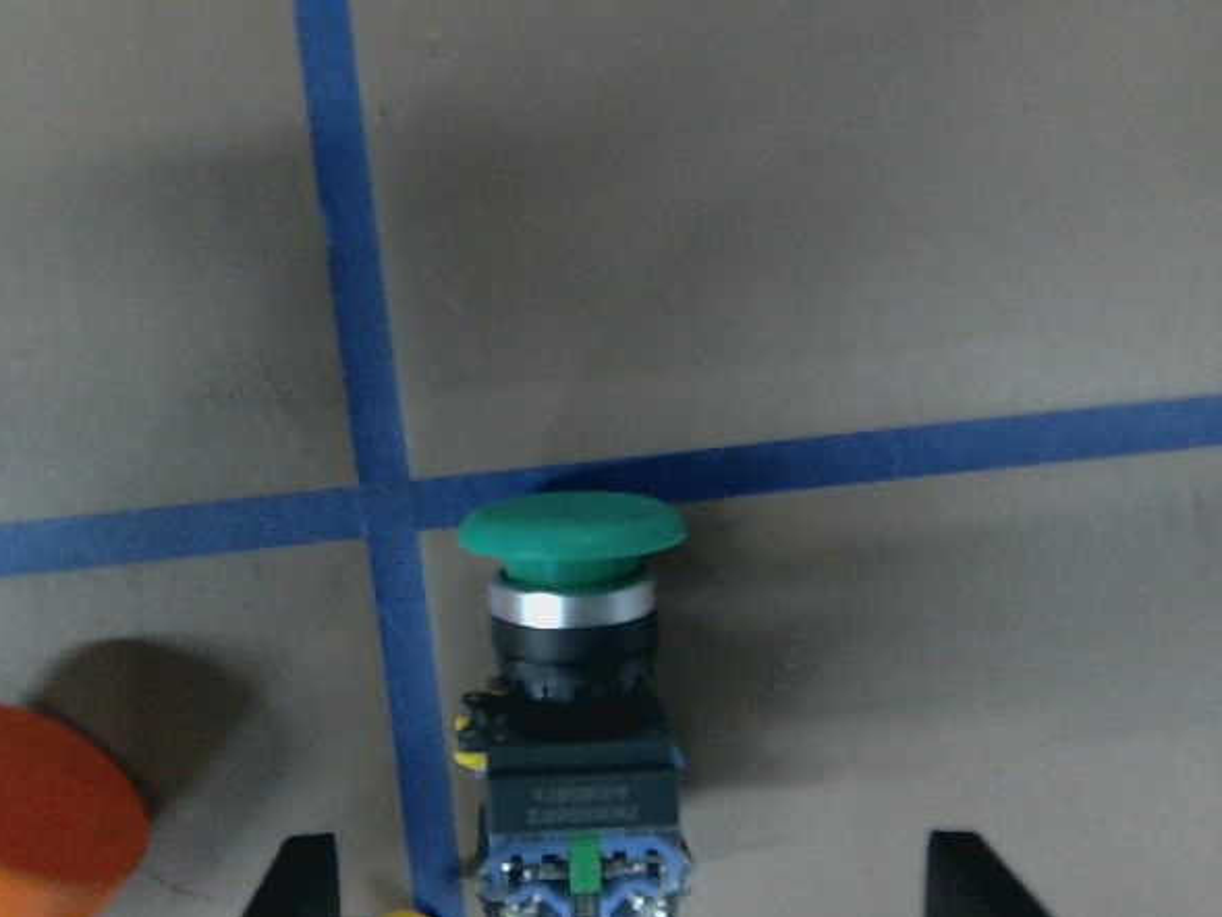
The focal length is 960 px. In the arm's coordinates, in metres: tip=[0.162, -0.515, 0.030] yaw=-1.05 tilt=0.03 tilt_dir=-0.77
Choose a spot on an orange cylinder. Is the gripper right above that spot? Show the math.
Orange cylinder: at (21, 824)
Spot straight below the gripper: (637, 846)
Error right in the image: about -0.099 m
Error up in the image: about 0.007 m
Image right, in the arm's axes = (cos(yaw), sin(yaw)) = (cos(-1.05), sin(-1.05)) = (0.498, -0.867)
Image up, in the arm's axes = (-sin(yaw), cos(yaw)) = (0.867, 0.498)
Move = error right * image right + error up * image up = -0.099 * (0.498, -0.867) + 0.007 * (0.867, 0.498) = (-0.043, 0.089) m
New position = tip + move = (0.162, -0.515) + (-0.043, 0.089) = (0.119, -0.426) m
Distance to move = sqrt((-0.043)^2 + 0.089^2) = 0.099 m
Lined up (within 0.02 m)? 0.099 >= 0.02, so no
